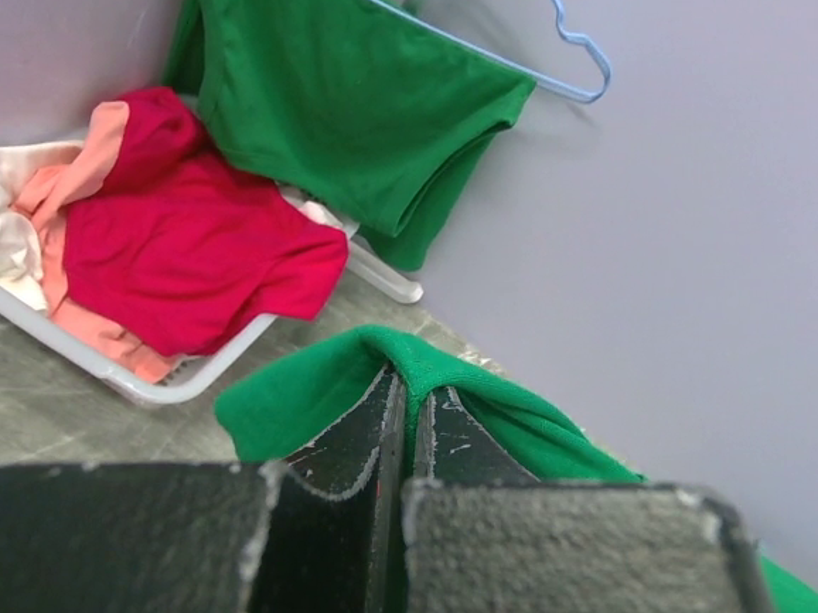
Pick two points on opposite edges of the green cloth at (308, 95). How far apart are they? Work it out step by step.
True size ≈ 34.0 cm
Edge pixels: (176, 29), (469, 175)
Size in pixels = √((469 - 176)² + (175 - 29)²) = 327 px
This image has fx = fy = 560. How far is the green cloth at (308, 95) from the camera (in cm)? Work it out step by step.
Depth = focal length · true size / size in pixels = 560 · 34.0 / 327 = 58.2 cm
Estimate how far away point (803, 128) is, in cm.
51.6
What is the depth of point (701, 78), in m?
0.521
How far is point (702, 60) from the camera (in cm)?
51.3
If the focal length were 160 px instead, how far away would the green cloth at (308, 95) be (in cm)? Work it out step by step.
Depth = focal length · true size / size in pixels = 160 · 34.0 / 327 = 16.6 cm
